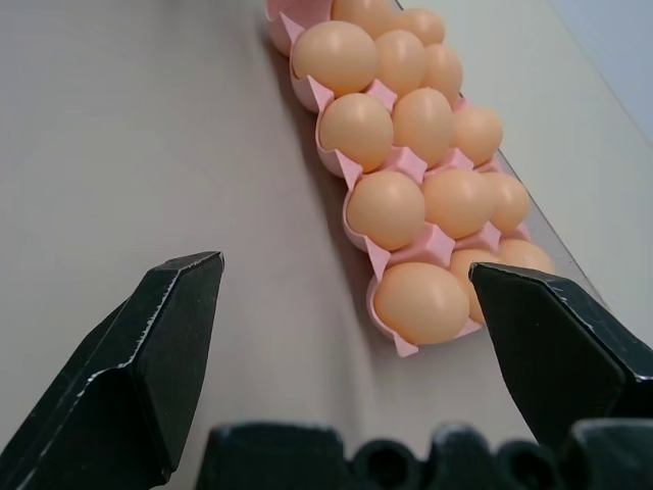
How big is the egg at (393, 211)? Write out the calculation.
Real span ≈ 3.9 cm
Edges: (354, 188), (421, 228)
Span in the image = √((421 − 354)² + (228 − 188)²) = 78 px
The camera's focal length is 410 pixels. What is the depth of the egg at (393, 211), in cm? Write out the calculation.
Depth = focal length × real span ÷ span in the image = 410 × 3.9 ÷ 78 = 20.5 cm
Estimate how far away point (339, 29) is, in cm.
21.6
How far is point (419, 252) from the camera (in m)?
0.21
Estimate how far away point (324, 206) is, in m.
0.23
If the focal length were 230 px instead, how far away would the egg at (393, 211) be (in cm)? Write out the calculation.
Depth = focal length × real span ÷ span in the image = 230 × 3.9 ÷ 78 = 11.5 cm
